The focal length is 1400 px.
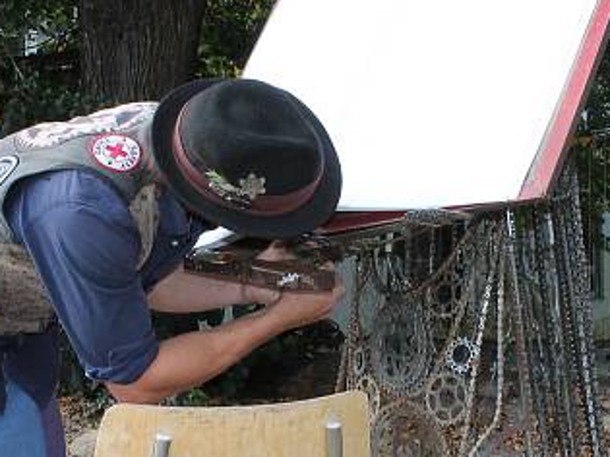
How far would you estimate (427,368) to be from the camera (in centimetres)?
333

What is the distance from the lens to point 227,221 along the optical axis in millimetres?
2603

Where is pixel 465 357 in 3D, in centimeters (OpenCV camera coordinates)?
(37, 30, 323)

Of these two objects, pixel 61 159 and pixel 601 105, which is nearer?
pixel 61 159

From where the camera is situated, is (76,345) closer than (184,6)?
Yes

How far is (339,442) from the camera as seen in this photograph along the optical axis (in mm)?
2309

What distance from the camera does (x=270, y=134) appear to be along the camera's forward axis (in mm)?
2631

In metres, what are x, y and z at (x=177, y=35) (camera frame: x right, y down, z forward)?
(-0.84, -1.26, 9.29)

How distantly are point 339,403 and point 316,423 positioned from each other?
7cm

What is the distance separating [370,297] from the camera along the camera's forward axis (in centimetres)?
355

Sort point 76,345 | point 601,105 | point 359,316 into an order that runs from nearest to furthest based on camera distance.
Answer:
point 76,345 < point 359,316 < point 601,105

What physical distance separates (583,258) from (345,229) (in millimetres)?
778

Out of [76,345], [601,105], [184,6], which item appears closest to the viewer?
[76,345]

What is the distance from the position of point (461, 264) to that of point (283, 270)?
44 centimetres

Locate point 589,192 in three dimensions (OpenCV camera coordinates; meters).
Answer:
(1.80, -0.22, 8.96)

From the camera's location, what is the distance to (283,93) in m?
2.77

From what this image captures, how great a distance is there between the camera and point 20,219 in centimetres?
261

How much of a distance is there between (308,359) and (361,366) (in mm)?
6591

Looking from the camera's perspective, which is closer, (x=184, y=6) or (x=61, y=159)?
(x=61, y=159)

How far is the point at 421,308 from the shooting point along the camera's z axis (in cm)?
336

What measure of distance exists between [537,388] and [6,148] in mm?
1270

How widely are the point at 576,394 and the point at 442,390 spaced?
35cm

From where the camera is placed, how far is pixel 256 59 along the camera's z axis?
416cm
